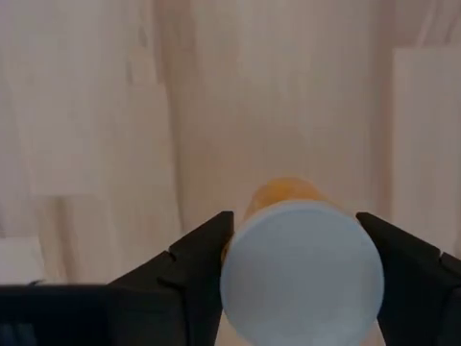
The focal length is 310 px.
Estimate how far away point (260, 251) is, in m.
0.081
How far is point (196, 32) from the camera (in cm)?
18.0
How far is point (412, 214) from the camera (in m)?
0.207
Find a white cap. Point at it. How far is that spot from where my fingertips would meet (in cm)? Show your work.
Where the fingertips would meet: pixel (298, 230), depth ~ 11.0 cm
White cap: pixel (302, 280), depth ~ 8.2 cm
Forward = object depth - fingertip depth = 8.2 - 11.0 = -2.8 cm
Right of the fingertips ~ -0.2 cm
Down from the fingertips ~ 0.8 cm
Straight-line distance = sqrt(forward**2 + right**2 + down**2) = sqrt((-2.8)**2 + (-0.2)**2 + 0.8**2) = 2.9 cm
